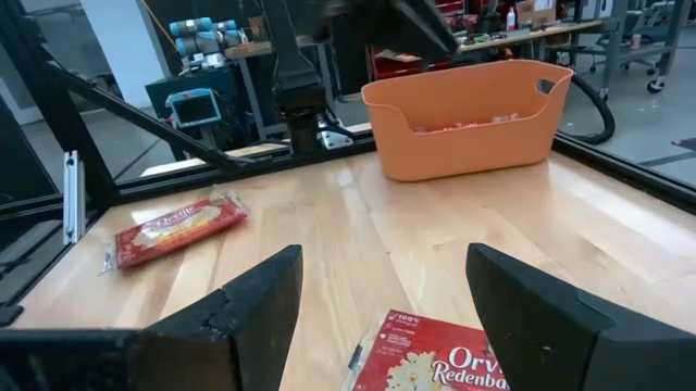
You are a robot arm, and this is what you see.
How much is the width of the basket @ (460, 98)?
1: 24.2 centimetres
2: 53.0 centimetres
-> 1: 24.2 centimetres
